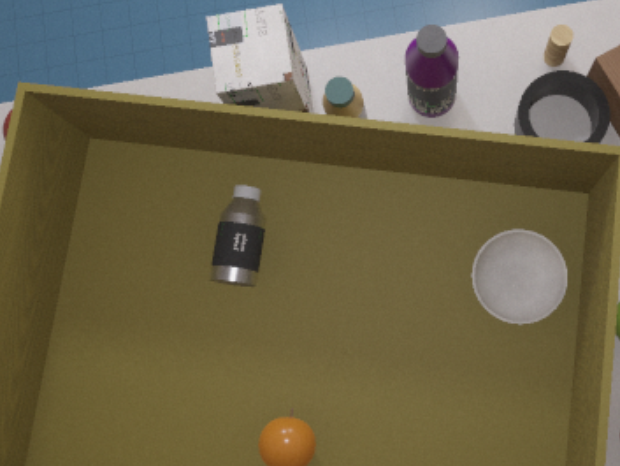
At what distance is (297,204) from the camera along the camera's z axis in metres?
0.999

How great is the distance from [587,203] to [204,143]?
436 millimetres

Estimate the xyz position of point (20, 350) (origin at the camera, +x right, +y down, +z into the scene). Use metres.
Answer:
(-0.303, 0.123, 0.945)

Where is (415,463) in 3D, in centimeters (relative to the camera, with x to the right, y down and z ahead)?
(11.3, 24.7, 93.1)

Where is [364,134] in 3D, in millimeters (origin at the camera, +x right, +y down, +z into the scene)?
(54, -97, 855)

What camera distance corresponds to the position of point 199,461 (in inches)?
37.95

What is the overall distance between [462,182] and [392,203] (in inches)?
3.29

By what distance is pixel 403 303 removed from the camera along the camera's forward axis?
0.963 m

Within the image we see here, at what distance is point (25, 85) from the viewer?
886mm

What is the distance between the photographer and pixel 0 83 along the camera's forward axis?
1805 millimetres

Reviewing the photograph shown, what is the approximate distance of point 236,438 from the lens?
3.158 ft

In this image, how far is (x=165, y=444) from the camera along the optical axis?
0.973 m

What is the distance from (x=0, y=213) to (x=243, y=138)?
25.2cm

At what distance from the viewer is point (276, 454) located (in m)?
0.896

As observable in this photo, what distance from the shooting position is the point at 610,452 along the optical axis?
0.907 meters
